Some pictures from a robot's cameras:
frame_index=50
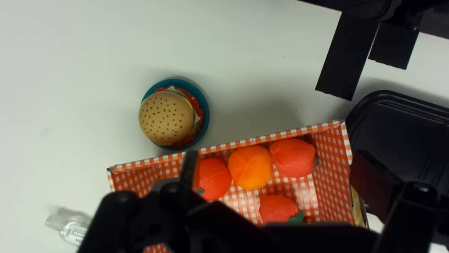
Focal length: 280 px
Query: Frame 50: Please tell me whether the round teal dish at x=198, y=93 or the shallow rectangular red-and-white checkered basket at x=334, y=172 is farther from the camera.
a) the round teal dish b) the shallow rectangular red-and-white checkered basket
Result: a)
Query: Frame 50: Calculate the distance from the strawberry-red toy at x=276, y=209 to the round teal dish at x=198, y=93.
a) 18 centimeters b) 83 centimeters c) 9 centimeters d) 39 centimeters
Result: a)
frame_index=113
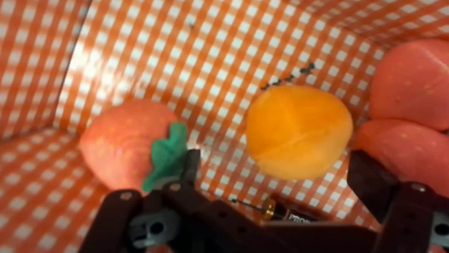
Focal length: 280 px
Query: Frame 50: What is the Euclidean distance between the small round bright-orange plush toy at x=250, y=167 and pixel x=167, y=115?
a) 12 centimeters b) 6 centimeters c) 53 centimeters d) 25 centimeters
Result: a)
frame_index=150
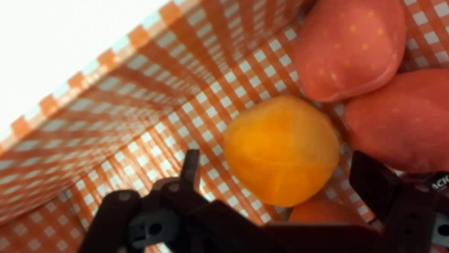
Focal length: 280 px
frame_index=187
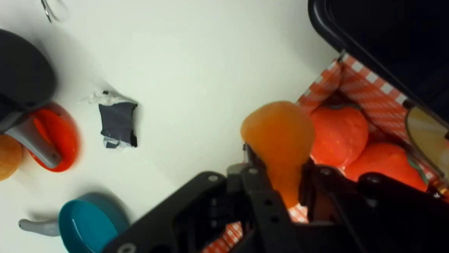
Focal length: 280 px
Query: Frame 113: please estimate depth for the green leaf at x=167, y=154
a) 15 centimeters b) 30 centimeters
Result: a)
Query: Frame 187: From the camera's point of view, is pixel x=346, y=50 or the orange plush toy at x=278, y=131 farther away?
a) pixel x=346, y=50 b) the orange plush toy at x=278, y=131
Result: a)
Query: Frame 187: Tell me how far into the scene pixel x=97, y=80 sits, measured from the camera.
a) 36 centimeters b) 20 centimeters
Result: a)
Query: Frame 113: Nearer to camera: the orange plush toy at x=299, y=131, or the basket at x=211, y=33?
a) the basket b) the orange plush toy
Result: b)
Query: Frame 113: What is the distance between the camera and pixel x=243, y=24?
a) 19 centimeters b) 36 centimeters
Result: a)
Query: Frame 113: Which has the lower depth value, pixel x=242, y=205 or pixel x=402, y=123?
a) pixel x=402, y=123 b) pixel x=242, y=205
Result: a)
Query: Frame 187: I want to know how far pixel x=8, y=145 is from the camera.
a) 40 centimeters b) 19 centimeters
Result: a)
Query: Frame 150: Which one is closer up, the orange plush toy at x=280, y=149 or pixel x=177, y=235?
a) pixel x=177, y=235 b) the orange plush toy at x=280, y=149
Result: a)
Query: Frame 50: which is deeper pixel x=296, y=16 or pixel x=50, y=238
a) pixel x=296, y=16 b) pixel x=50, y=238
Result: b)
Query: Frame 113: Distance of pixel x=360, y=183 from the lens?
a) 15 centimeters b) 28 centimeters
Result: a)
